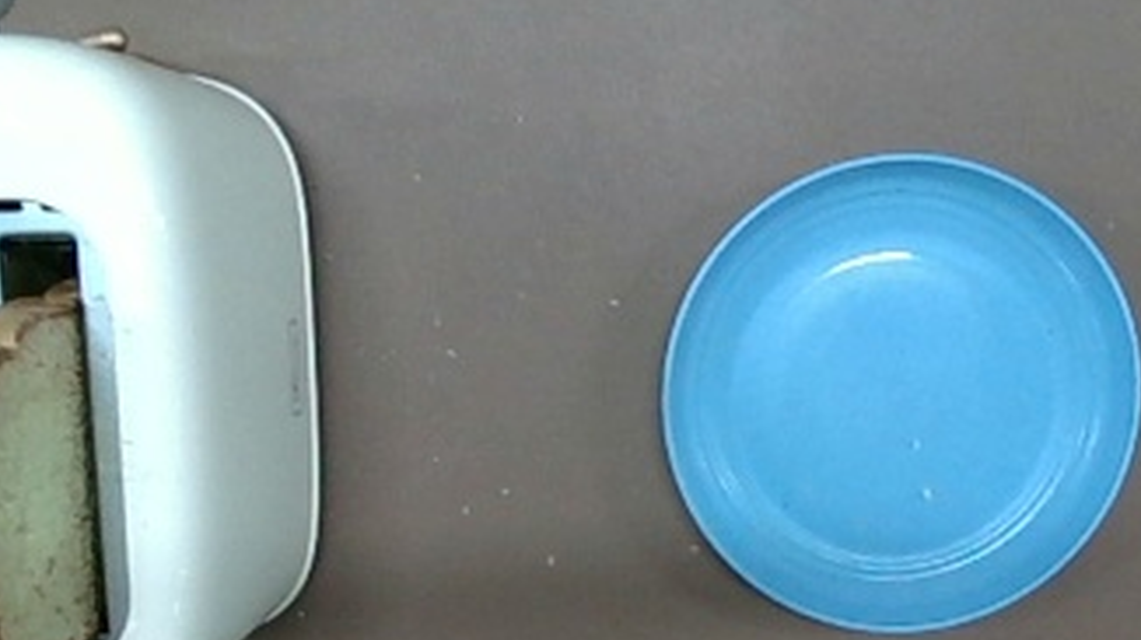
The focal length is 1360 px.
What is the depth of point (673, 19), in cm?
55.8
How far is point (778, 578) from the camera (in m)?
0.579
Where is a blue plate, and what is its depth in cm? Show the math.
Position in the image: (904, 354)
Opposite edges: (663, 393), (1139, 393)
Apparent size = 1139 - 663 = 476 px
True size ≈ 19.8 cm
Distance = focal length · true size / apparent size = 1360 · 19.8 / 476 = 56.6 cm
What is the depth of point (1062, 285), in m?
0.562
